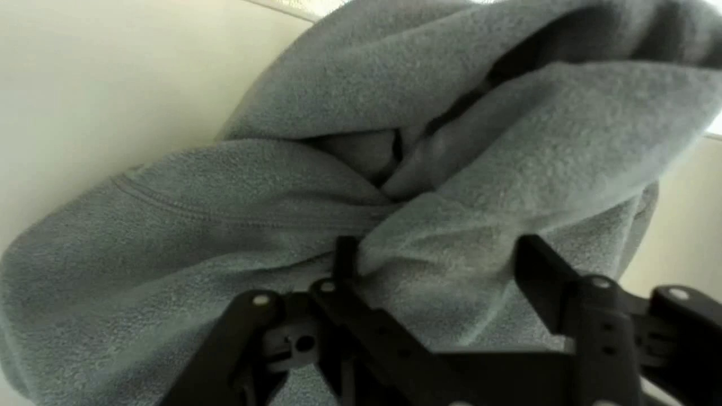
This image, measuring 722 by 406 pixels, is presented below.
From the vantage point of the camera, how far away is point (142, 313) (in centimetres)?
14.1

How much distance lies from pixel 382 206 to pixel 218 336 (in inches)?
3.42

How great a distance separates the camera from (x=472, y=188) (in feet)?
0.440

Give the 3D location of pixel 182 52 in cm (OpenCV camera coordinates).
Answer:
(-8.5, -7.2, 19.3)

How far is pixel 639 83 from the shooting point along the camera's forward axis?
12.3cm

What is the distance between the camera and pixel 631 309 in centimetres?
11.6

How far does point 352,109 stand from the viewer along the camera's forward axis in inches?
6.06

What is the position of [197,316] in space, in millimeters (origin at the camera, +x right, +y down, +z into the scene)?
(-58, 38, 143)

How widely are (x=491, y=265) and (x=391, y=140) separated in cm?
6.7

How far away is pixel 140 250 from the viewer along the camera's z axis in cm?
15.9

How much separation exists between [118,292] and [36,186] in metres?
0.088

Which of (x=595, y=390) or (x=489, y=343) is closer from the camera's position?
(x=595, y=390)

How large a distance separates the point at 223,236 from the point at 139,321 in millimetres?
40

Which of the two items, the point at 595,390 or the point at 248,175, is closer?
the point at 595,390

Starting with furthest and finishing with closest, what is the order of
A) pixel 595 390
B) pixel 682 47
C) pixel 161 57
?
pixel 161 57
pixel 682 47
pixel 595 390

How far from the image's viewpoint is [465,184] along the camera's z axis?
0.447 feet

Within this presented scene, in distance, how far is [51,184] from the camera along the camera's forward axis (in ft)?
0.642

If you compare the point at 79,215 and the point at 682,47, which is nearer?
the point at 682,47

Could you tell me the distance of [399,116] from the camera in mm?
154

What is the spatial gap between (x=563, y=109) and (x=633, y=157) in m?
0.026

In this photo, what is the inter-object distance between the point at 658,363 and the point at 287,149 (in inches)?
5.51

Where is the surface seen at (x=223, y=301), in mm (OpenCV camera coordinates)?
(-49, 34, 145)

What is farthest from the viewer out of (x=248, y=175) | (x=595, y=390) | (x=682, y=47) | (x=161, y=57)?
(x=161, y=57)
